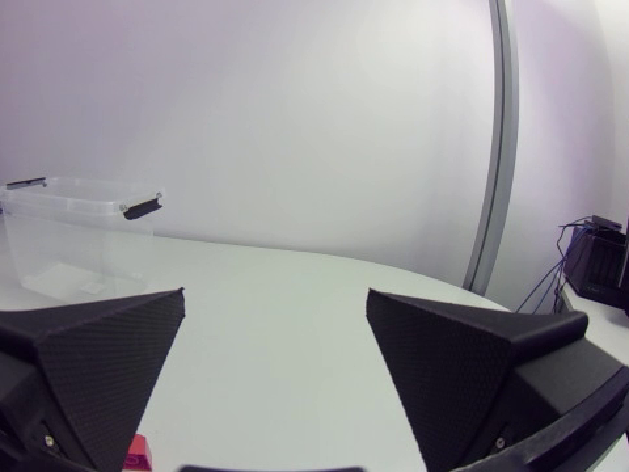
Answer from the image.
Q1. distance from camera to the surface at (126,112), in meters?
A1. 0.645 m

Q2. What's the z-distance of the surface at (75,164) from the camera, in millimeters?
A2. 653 mm

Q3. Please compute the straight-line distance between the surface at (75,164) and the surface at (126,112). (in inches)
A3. 9.2 in

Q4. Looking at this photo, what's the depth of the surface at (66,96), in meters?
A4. 0.584 m

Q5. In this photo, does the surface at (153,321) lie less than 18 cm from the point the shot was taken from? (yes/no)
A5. yes

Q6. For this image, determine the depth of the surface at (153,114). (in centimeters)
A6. 66.3 cm

